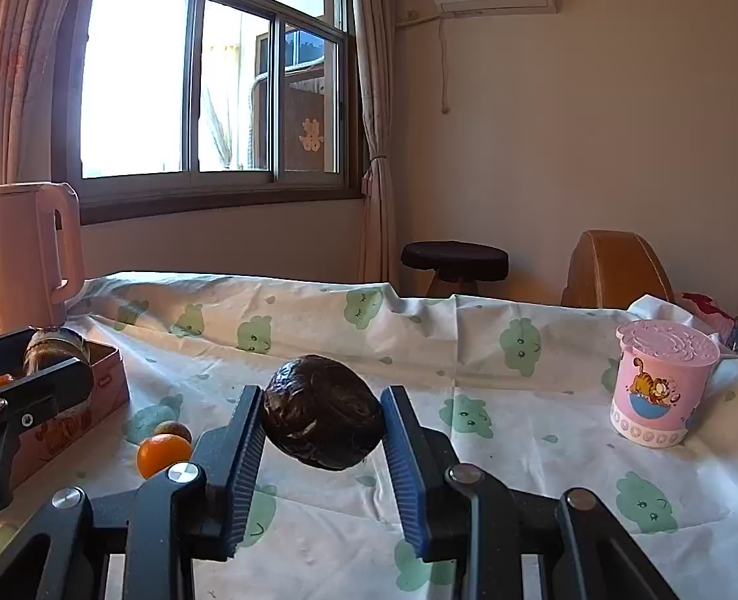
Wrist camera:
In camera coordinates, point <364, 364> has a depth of 40 cm.
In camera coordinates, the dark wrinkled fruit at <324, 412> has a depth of 10 cm.
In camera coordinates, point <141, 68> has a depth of 117 cm.
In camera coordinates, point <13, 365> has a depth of 13 cm.
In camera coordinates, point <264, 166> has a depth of 188 cm.
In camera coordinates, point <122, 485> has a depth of 20 cm.
